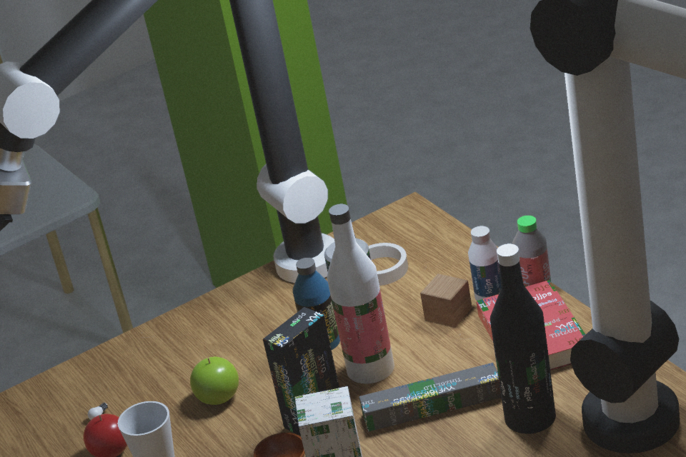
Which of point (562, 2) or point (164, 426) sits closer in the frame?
point (562, 2)

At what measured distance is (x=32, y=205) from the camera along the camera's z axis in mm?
3913

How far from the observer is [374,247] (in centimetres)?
282.5

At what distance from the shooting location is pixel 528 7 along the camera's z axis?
5393mm

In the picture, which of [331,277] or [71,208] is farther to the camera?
[71,208]

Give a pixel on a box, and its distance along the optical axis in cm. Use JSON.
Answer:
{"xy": [299, 361], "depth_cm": 241.2}

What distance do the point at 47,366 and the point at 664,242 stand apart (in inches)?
62.84

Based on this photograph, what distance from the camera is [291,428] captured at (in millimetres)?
2476

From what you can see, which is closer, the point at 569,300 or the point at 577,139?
the point at 577,139

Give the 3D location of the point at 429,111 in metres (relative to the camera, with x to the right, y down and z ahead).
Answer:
(0.259, -0.354, 4.922)

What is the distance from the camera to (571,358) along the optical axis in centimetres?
229.5

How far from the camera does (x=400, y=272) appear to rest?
2.770 meters

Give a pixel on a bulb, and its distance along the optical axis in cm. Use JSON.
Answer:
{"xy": [97, 410], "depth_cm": 257.7}

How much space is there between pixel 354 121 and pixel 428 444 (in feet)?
8.609

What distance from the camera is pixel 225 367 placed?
8.333 feet

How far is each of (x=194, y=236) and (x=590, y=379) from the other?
7.839 feet

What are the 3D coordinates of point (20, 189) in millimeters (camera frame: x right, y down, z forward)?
(-477, -58, 2418)

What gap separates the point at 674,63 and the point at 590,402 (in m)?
0.614

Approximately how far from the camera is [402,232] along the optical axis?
2892mm
